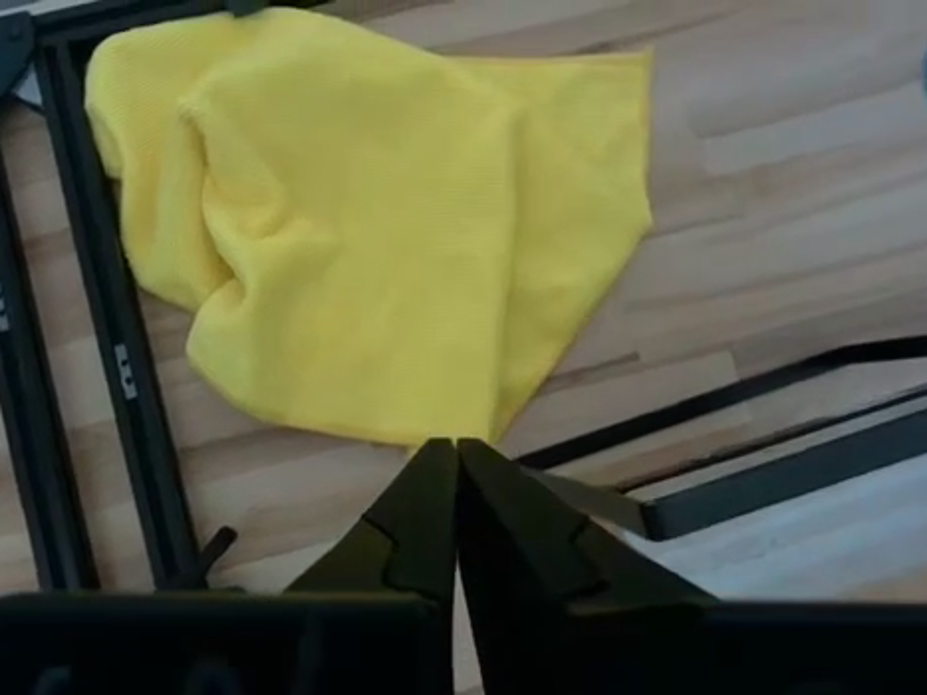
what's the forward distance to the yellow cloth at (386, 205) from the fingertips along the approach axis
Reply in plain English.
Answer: Projected onto the approach axis, the distance from the fingertips to the yellow cloth at (386, 205) comes to 10.3 inches.
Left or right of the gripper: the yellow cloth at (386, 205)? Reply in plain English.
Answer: To bring the tool in line with the yellow cloth at (386, 205), nudge it left.
